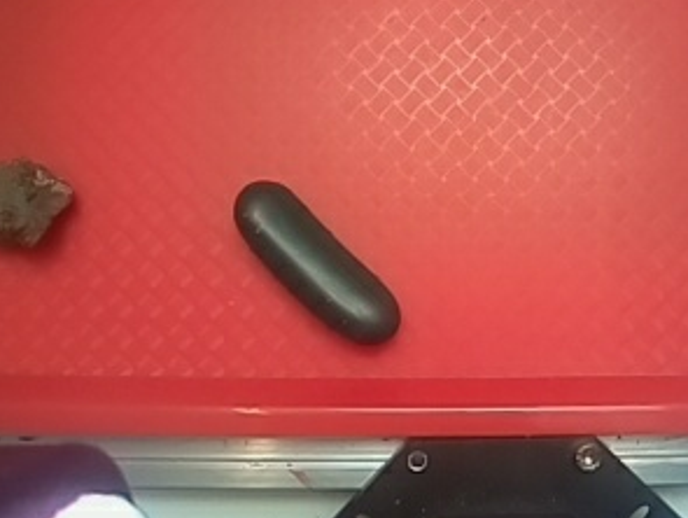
Prompt: camera to pixel (96, 239) distance pls
Response: 0.305 meters.

Prompt: Find the tray. Give the pixel, then the depth in m.
Response: (399, 393), 0.284 meters

